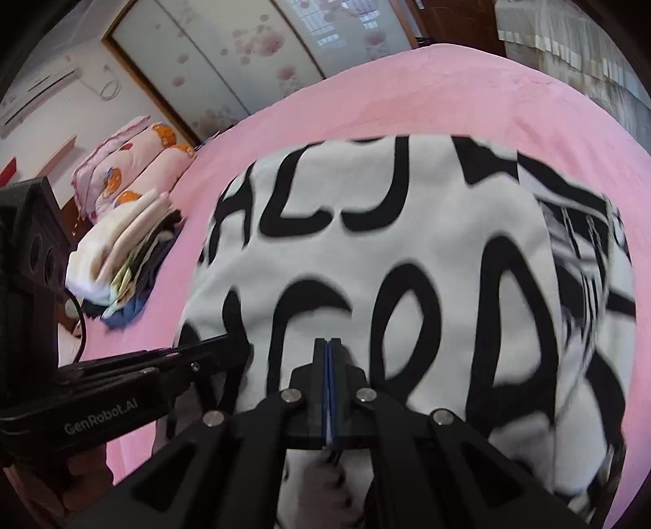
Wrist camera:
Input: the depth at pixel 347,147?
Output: 14.2 centimeters
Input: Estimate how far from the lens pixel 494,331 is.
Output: 8.7 centimeters
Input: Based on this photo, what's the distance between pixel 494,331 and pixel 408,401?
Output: 5.1 centimeters
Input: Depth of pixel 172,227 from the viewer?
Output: 51.4 centimeters
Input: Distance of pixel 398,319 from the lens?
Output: 11.6 centimeters
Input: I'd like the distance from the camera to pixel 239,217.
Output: 18.4 centimeters
